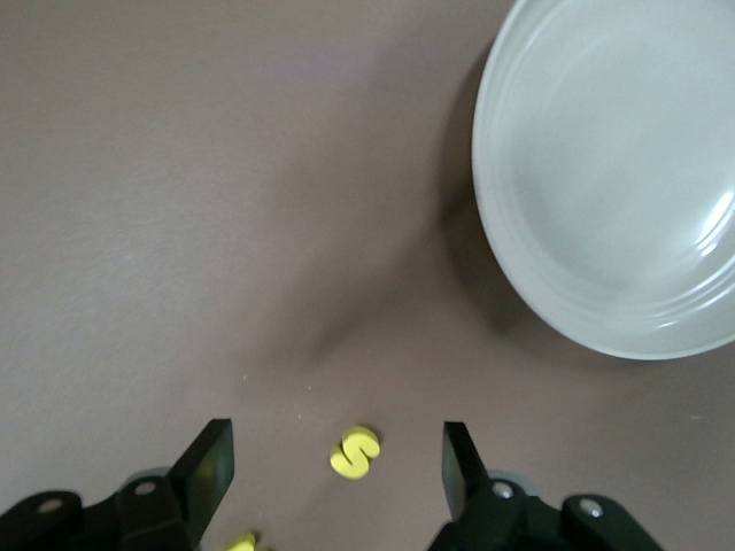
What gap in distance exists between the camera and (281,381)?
0.221 m

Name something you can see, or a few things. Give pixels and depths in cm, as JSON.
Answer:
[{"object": "beige plate", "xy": [551, 277], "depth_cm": 21.5}]

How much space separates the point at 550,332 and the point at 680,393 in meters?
0.091

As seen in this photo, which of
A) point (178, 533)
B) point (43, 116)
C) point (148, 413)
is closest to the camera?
point (178, 533)

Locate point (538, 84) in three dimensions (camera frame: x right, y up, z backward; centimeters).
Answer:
(7.7, 8.9, -20.3)

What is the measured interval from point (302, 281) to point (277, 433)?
0.079 m

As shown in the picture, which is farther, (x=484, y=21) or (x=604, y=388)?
(x=604, y=388)

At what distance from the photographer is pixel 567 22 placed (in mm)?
198

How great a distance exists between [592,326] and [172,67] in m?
0.225

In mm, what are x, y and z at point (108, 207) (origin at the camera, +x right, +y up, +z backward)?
(-118, 32, -198)

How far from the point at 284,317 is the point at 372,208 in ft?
0.222

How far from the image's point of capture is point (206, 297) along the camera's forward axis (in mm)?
210

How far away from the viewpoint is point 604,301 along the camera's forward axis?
223 mm

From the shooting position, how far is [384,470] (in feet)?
0.775

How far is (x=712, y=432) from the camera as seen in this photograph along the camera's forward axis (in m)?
0.257

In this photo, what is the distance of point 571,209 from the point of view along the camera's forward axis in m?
0.216

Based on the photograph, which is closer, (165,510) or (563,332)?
(165,510)

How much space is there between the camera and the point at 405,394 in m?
0.230
